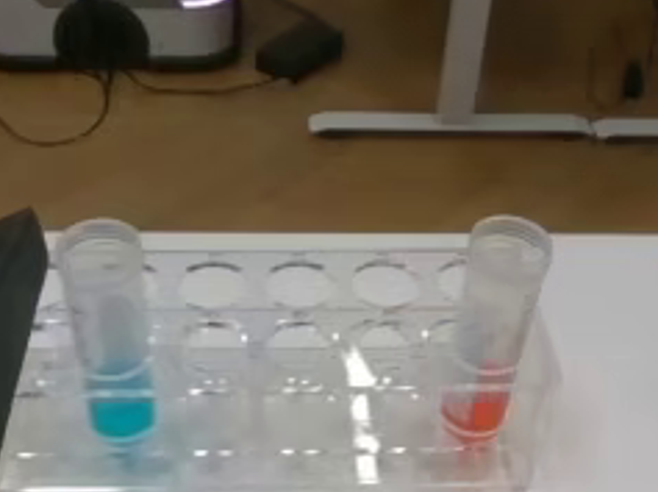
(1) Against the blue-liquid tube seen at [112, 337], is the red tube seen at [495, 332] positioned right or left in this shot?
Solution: right
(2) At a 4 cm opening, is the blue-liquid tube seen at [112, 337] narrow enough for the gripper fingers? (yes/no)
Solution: yes
